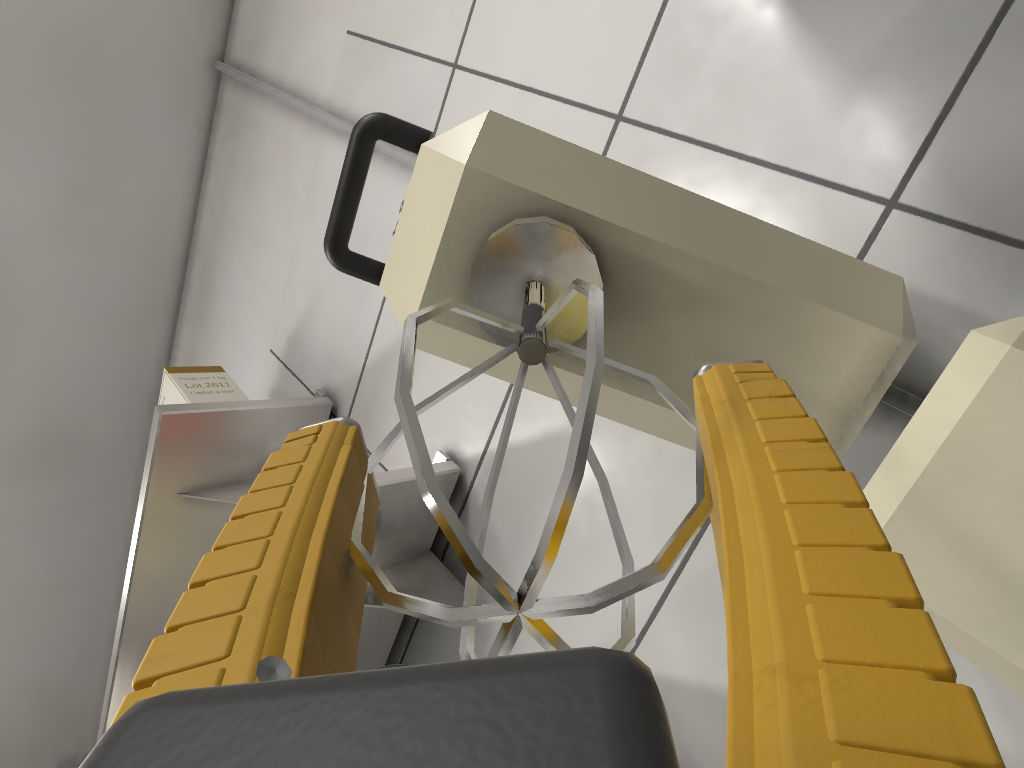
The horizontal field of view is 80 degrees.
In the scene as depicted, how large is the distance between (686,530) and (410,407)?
5.8 centimetres

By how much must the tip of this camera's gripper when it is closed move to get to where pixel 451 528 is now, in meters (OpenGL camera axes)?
(-0.015, -0.009, 0.066)

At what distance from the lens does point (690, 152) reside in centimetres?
62.6

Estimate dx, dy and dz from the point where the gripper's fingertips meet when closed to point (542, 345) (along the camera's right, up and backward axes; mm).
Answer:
(8, 31, -77)

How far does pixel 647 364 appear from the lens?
0.407m

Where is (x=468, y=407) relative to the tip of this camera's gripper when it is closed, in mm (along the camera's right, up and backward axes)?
(-66, -17, -684)

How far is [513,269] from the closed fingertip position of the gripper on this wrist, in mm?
204

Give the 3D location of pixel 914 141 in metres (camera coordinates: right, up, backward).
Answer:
(0.330, 0.199, -0.499)

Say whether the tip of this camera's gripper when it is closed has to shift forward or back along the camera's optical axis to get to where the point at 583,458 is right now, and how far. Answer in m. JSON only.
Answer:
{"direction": "back", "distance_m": 0.064}

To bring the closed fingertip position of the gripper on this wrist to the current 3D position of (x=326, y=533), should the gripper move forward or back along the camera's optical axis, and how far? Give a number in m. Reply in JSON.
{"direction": "back", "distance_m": 0.052}

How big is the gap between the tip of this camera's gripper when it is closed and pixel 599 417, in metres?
0.550

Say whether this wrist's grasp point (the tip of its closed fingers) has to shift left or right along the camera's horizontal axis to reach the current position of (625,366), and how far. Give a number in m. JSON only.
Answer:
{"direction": "right", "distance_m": 0.034}

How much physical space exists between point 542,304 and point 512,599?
0.218 m

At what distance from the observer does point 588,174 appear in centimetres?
38.7

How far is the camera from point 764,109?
0.577 meters

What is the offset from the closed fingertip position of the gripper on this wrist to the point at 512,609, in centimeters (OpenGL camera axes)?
(-0.5, -2.3, 6.4)

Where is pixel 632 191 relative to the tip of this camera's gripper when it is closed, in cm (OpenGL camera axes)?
(7.3, 13.9, -22.1)

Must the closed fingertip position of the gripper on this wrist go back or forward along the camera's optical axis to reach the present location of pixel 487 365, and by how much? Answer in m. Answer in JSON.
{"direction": "forward", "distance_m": 0.069}

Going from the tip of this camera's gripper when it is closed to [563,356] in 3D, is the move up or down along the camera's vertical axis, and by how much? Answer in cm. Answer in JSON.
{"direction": "up", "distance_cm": 3.4}
